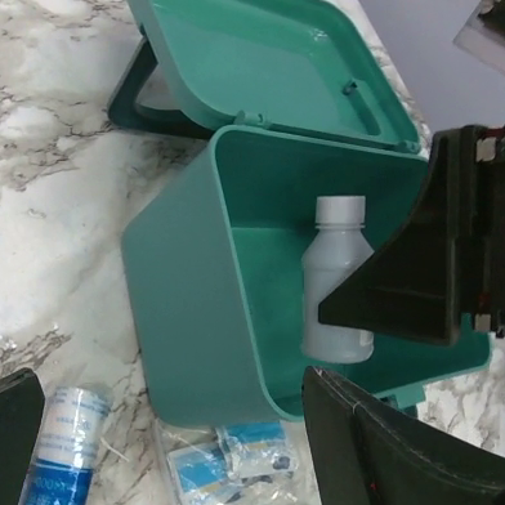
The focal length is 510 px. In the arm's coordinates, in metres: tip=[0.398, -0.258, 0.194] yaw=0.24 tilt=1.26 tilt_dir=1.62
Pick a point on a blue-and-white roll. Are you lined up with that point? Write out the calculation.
Blue-and-white roll: at (62, 469)
Where the gripper would land, going straight down: (24, 433)
Error right in the image: about 0.014 m
Error up in the image: about -0.021 m
Image right, in the arm's axes = (cos(yaw), sin(yaw)) = (cos(0.24), sin(0.24)) = (0.971, 0.238)
Image up, in the arm's axes = (-sin(yaw), cos(yaw)) = (-0.238, 0.971)
Move = error right * image right + error up * image up = 0.014 * (0.971, 0.238) + (-0.021) * (-0.238, 0.971) = (0.019, -0.017) m
New position = tip + move = (0.398, -0.258) + (0.019, -0.017) = (0.417, -0.275) m
Distance to move = sqrt(0.019^2 + (-0.017)^2) = 0.025 m
Lined up (within 0.02 m)? 0.025 >= 0.02, so no
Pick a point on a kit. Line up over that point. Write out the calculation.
Kit: at (205, 277)
Where the gripper would land, going straight down: (24, 433)
Error right in the image: about 0.062 m
Error up in the image: about 0.074 m
Image right, in the arm's axes = (cos(yaw), sin(yaw)) = (cos(0.24), sin(0.24)) = (0.971, 0.238)
Image up, in the arm's axes = (-sin(yaw), cos(yaw)) = (-0.238, 0.971)
Move = error right * image right + error up * image up = 0.062 * (0.971, 0.238) + 0.074 * (-0.238, 0.971) = (0.043, 0.087) m
New position = tip + move = (0.398, -0.258) + (0.043, 0.087) = (0.441, -0.171) m
Distance to move = sqrt(0.043^2 + 0.087^2) = 0.097 m
Already lined up (within 0.02 m)? 0.097 >= 0.02, so no
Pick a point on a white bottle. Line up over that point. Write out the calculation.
White bottle: at (340, 277)
Where the gripper would land, going straight down: (24, 433)
Error right in the image: about 0.143 m
Error up in the image: about 0.085 m
Image right, in the arm's axes = (cos(yaw), sin(yaw)) = (cos(0.24), sin(0.24)) = (0.971, 0.238)
Image up, in the arm's axes = (-sin(yaw), cos(yaw)) = (-0.238, 0.971)
Move = error right * image right + error up * image up = 0.143 * (0.971, 0.238) + 0.085 * (-0.238, 0.971) = (0.119, 0.117) m
New position = tip + move = (0.398, -0.258) + (0.119, 0.117) = (0.517, -0.141) m
Distance to move = sqrt(0.119^2 + 0.117^2) = 0.167 m
Already lined up (within 0.02 m)? 0.167 >= 0.02, so no
